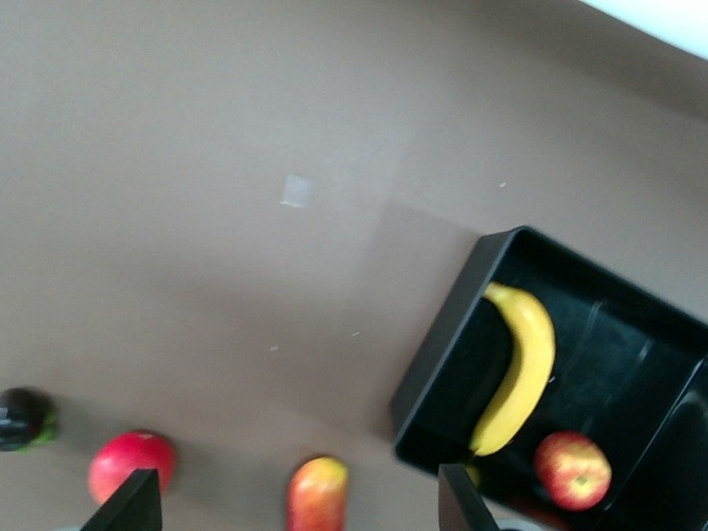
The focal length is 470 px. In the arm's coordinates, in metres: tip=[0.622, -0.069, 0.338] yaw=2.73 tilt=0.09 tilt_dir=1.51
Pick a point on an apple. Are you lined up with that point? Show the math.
Apple: pixel (570, 464)
Spot straight below the gripper: (312, 300)
Gap right in the image ≈ 0.263 m
Gap up in the image ≈ -0.169 m
Image right, in the arm's axes = (cos(yaw), sin(yaw)) = (cos(2.73), sin(2.73)) = (-0.916, 0.400)
Image up, in the arm's axes = (-sin(yaw), cos(yaw)) = (-0.400, -0.916)
Move = gap right × image right + gap up × image up = 0.263 × (-0.916, 0.400) + (-0.169) × (-0.400, -0.916) = (-0.173, 0.260) m
Target = tip + move = (0.622, -0.069) + (-0.173, 0.260) = (0.449, 0.191) m
Length of the move = √((-0.173)² + 0.260²) = 0.312 m
Lined up (within 0.02 m)? 0.312 ≥ 0.02, so no
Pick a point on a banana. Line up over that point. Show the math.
Banana: pixel (525, 381)
Spot straight below the gripper: (312, 300)
Gap right in the image ≈ 0.219 m
Gap up in the image ≈ -0.085 m
Image right, in the arm's axes = (cos(yaw), sin(yaw)) = (cos(2.73), sin(2.73)) = (-0.916, 0.400)
Image up, in the arm's axes = (-sin(yaw), cos(yaw)) = (-0.400, -0.916)
Move = gap right × image right + gap up × image up = 0.219 × (-0.916, 0.400) + (-0.085) × (-0.400, -0.916) = (-0.167, 0.165) m
Target = tip + move = (0.622, -0.069) + (-0.167, 0.165) = (0.455, 0.096) m
Length of the move = √((-0.167)² + 0.165²) = 0.235 m
Lined up before the move (within 0.02 m)? 0.235 ≥ 0.02, so no
